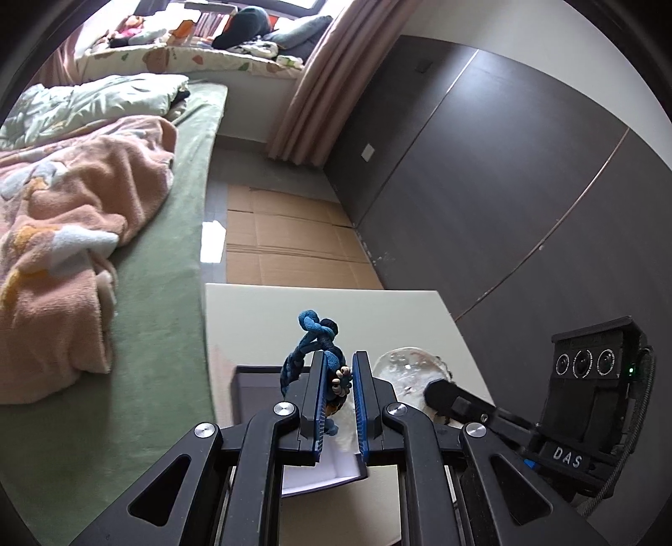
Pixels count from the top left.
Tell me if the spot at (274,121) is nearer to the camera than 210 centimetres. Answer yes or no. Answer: Yes.
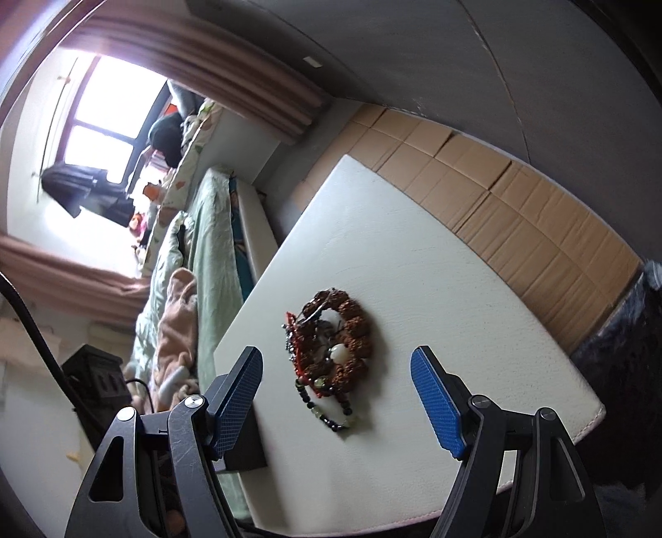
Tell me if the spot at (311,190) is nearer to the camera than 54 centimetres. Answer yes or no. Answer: No.
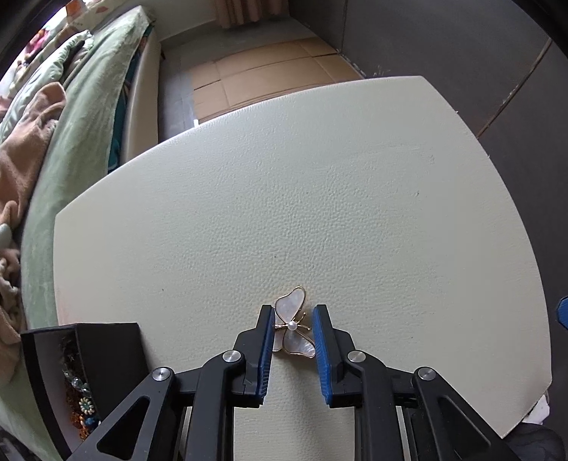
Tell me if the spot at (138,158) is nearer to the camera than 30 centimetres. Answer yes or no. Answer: Yes.
